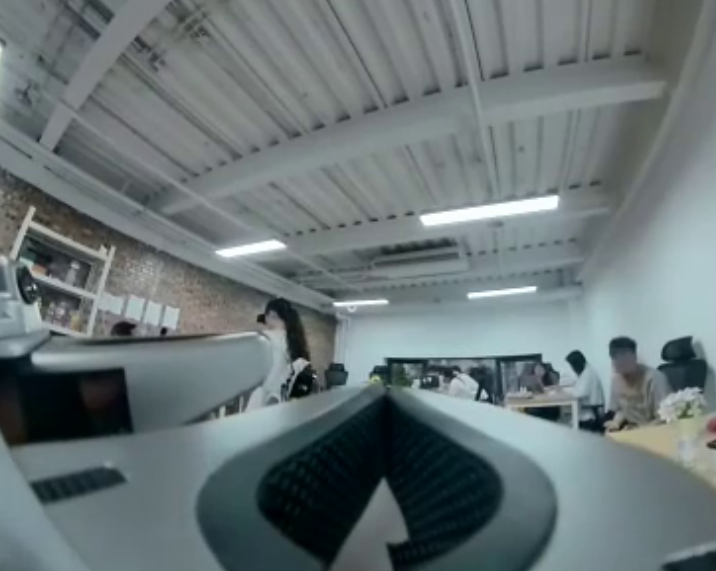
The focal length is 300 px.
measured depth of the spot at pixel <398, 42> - 156.9 centimetres.
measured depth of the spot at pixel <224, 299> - 514.6 centimetres.
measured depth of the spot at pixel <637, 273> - 247.7 centimetres.
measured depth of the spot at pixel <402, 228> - 385.8 centimetres.
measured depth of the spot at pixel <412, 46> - 158.5 centimetres.
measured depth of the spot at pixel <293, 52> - 171.4 centimetres.
